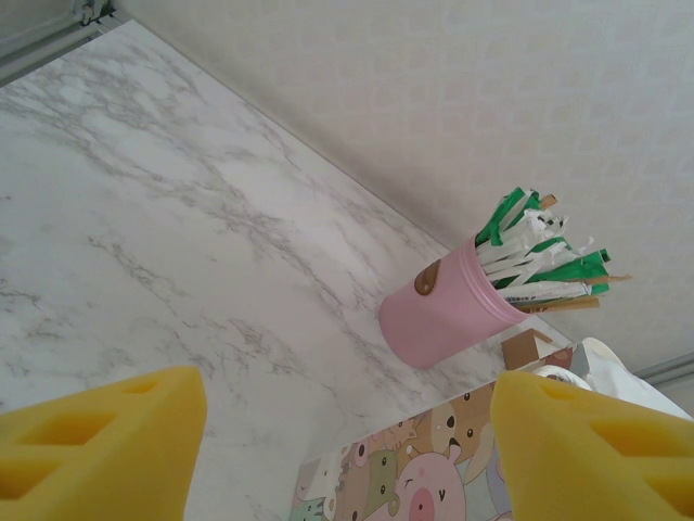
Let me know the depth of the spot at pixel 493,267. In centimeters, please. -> ~41.6 cm
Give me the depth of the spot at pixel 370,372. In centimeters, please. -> ~47.5 cm
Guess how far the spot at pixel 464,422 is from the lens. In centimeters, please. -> ~22.8 cm
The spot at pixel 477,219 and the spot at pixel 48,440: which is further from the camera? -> The spot at pixel 477,219
